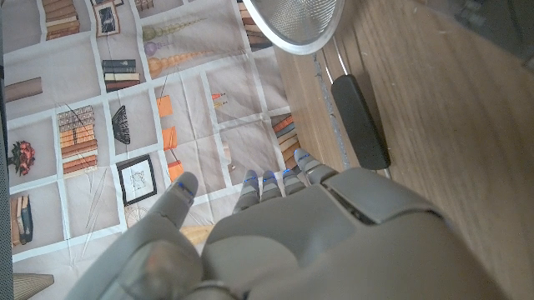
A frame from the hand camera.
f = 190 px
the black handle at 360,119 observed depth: 17.2cm.
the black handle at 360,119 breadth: 2.6cm.
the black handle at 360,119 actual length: 8.8cm.
